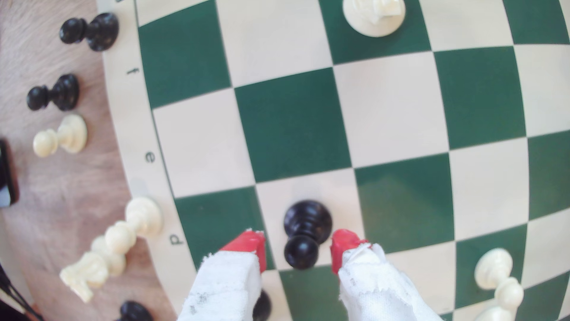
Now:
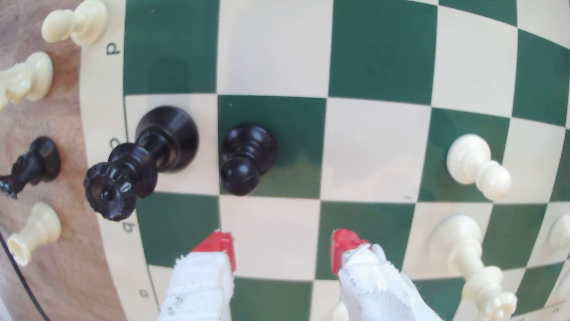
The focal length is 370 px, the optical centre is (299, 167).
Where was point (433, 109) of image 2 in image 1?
[456, 243]
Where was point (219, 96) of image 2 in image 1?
[280, 271]
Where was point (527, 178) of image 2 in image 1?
[547, 261]
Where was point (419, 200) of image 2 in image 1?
[455, 307]
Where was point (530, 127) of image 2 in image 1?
[546, 222]
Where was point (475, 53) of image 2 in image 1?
[488, 183]
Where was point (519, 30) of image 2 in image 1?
[529, 140]
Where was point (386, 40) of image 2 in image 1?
[407, 201]
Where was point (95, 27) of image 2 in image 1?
[153, 226]
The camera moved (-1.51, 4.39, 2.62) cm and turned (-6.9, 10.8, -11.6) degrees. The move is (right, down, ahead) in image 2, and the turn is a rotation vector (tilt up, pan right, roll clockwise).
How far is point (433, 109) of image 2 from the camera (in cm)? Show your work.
Match in image 1: (456, 243)
Lens distortion: too large to triangulate
Estimated depth ≈ 12.0 cm
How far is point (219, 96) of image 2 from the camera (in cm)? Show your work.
Match in image 1: (280, 271)
Lens distortion: small
Corrected for the turn = (280, 271) rotated by (6.9, -10.8, 11.6) degrees = (194, 214)
Disparity in y = 214 - 96 = 118 px
Pixels from centre = 214 - 167 = 47 px
Depth = (focal length * move down - pixels from centre * move ahead) / disparity = (370 * 4.39 - 47 * 2.62) / 118 = (1624.3 - 123.14) / 118 = 1501.16 / 118 = 12.7 cm
